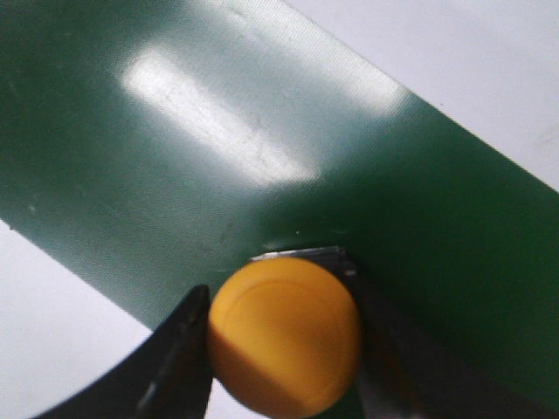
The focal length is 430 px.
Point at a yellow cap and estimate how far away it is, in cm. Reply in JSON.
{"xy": [283, 335], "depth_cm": 9.4}
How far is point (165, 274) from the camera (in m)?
0.183
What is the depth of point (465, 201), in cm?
17.4
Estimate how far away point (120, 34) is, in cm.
18.2
